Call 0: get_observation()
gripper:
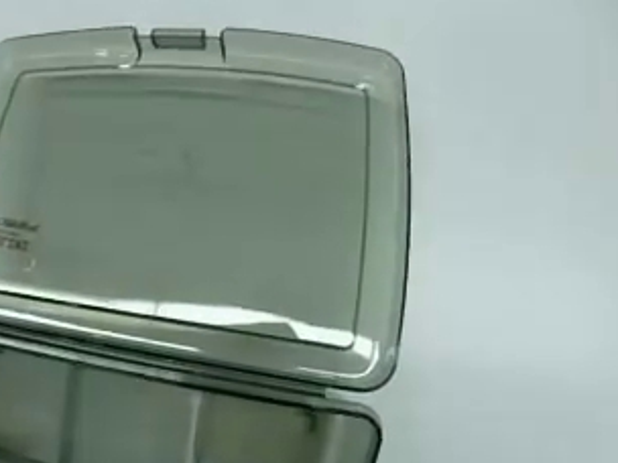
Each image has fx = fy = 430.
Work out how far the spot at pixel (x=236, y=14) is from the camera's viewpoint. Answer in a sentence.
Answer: The camera sees the spot at pixel (x=236, y=14) at a depth of 18.2 centimeters.
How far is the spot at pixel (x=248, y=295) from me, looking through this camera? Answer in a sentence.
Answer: From the look of it, the spot at pixel (x=248, y=295) is 12.9 centimeters from the camera.
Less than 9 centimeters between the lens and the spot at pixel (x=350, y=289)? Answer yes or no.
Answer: No.
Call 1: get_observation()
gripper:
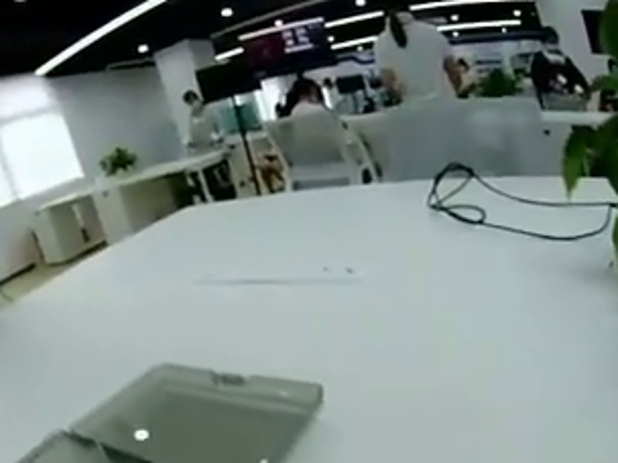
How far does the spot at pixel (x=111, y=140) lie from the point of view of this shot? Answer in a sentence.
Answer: The image puts the spot at pixel (x=111, y=140) at a depth of 559.8 centimeters.
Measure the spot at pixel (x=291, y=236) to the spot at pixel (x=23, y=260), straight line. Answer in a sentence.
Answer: A string stretched from the spot at pixel (x=291, y=236) to the spot at pixel (x=23, y=260) would measure 475.4 centimeters.
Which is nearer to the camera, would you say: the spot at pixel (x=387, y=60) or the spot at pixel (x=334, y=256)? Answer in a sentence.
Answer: Of the spot at pixel (x=387, y=60) and the spot at pixel (x=334, y=256), nearest the camera position is the spot at pixel (x=334, y=256).
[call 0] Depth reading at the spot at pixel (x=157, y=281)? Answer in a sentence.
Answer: Seen from the camera, the spot at pixel (x=157, y=281) lies at a depth of 12.6 centimeters.
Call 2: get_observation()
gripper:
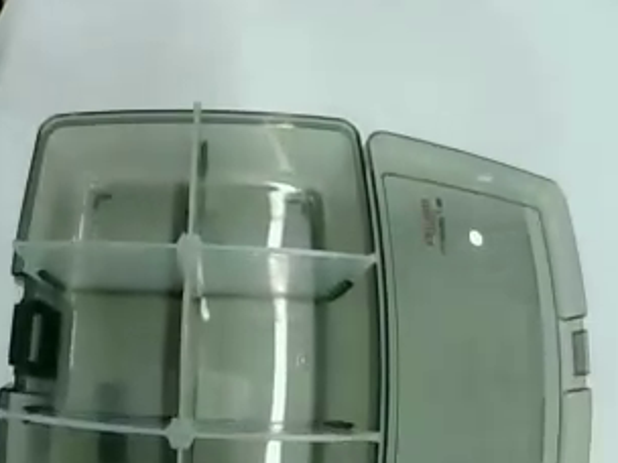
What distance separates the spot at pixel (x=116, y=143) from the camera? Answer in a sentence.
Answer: In camera coordinates, the spot at pixel (x=116, y=143) has a depth of 14.9 centimeters.
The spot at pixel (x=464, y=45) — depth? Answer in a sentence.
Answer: The camera sees the spot at pixel (x=464, y=45) at a depth of 26.9 centimeters.
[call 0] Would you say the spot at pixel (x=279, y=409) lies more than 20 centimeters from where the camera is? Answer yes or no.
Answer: No.
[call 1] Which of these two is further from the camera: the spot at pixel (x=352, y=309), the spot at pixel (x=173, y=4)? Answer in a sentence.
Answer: Comparing how far the spot at pixel (x=352, y=309) and the spot at pixel (x=173, y=4) are from the camera, the farther is the spot at pixel (x=173, y=4).
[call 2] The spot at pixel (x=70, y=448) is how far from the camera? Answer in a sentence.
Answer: The spot at pixel (x=70, y=448) sits 12.9 centimeters from the camera.
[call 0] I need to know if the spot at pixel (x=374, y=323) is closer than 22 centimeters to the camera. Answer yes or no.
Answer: Yes.
